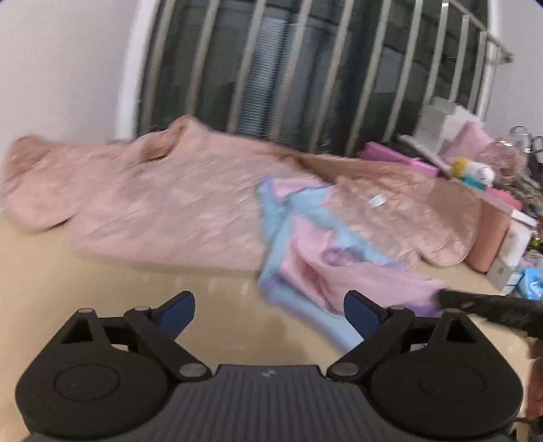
pixel (347,331)/pixel (420,57) farther from lens: pixel (420,57)
farther one between pixel (307,315) and pixel (136,159): pixel (136,159)
depth diff pixel (441,66) - pixel (141,387) (mm): 699
